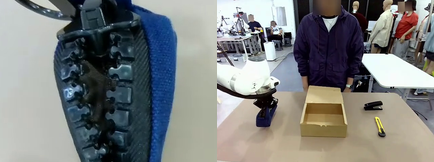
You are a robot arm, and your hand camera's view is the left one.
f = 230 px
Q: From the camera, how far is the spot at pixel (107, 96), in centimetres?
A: 9.4 cm
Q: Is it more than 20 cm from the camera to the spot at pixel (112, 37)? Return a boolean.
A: false
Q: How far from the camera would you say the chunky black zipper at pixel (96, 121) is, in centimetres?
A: 9.4 cm
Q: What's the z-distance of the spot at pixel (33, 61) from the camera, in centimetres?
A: 22.7 cm
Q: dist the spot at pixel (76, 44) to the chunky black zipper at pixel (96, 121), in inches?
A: 1.4 in
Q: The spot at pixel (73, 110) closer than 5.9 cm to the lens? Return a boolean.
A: false
